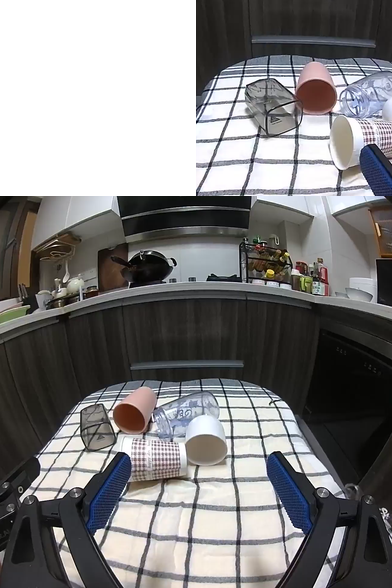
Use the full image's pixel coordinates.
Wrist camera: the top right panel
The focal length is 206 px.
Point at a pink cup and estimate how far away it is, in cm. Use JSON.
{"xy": [316, 89], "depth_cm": 35.2}
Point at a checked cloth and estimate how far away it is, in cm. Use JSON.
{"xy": [277, 195], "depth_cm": 23.0}
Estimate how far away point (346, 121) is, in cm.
25.0
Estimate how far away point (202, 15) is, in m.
0.894
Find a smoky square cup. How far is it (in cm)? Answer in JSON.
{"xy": [272, 106], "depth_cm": 29.9}
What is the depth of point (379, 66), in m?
0.535
